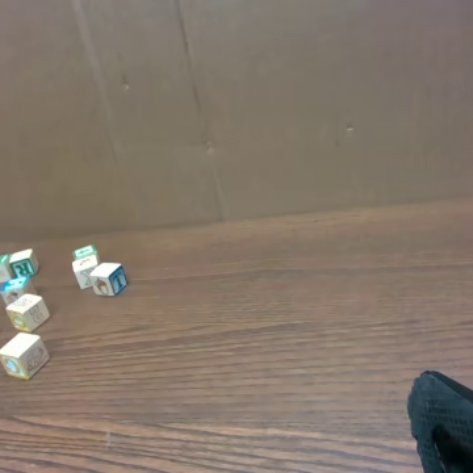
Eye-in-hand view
**If a hook dragged the owl cube near (24, 355) horizontally until it lined up with the picture's centre, would it move right or left?**
Right

**If you ran np.flipud on the photo, which side would the owl cube near (24, 355) appear on, right or left?**
Left

